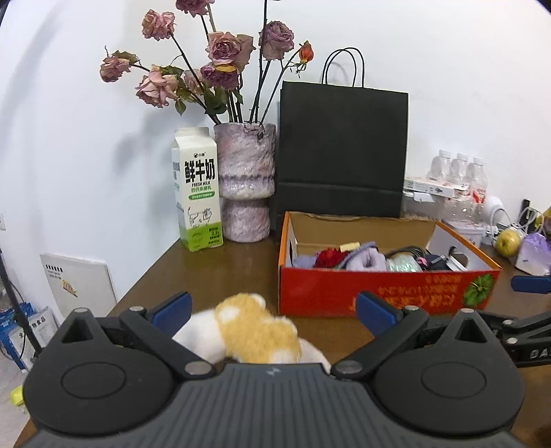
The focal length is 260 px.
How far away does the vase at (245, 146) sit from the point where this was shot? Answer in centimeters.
44.9 cm

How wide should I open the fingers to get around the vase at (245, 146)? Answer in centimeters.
10.7 cm

